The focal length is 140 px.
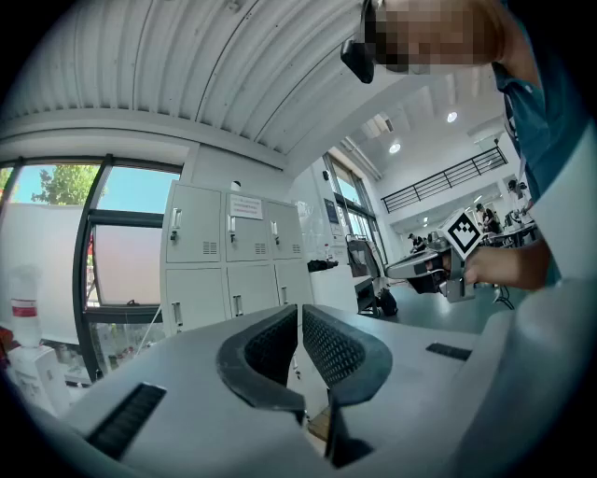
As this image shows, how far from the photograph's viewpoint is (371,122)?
161.30 inches

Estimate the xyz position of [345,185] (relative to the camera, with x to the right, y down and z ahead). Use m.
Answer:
(1.645, -1.831, 4.624)

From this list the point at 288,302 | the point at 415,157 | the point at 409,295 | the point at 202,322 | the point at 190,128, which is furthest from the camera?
the point at 415,157

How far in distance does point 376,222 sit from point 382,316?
4.683m

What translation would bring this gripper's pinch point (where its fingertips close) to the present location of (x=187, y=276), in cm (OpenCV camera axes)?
(-53.9, 13.4, 44.7)

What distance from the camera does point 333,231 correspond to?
247.4cm

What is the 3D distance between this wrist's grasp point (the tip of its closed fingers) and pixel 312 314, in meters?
0.018

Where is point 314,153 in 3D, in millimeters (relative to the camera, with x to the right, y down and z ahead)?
(225, -1160, 1769)

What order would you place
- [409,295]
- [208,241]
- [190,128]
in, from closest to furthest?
[208,241], [190,128], [409,295]

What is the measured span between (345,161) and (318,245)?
17.071ft

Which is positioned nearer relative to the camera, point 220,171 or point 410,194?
point 220,171

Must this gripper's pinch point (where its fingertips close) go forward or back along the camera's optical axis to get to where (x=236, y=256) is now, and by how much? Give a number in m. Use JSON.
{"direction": "forward", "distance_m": 0.646}

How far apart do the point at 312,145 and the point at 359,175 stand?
5.569 metres

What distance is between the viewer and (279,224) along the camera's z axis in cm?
103.6

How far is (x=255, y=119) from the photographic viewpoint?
1339 millimetres

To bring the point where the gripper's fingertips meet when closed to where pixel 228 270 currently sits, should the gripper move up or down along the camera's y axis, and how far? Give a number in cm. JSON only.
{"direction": "down", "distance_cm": 12.3}

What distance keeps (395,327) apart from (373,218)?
6406 millimetres

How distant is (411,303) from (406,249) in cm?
505.6

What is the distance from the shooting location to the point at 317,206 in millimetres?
2359

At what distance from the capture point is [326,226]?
7.712 ft

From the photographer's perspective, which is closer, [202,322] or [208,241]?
[202,322]

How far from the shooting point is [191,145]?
113.9cm

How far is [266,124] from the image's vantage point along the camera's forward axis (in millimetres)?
1436

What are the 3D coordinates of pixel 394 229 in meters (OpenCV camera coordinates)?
(4.878, -0.429, 6.388)

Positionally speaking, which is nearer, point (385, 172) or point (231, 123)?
point (231, 123)

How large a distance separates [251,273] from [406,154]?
8154mm

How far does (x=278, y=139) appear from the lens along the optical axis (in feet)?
5.608
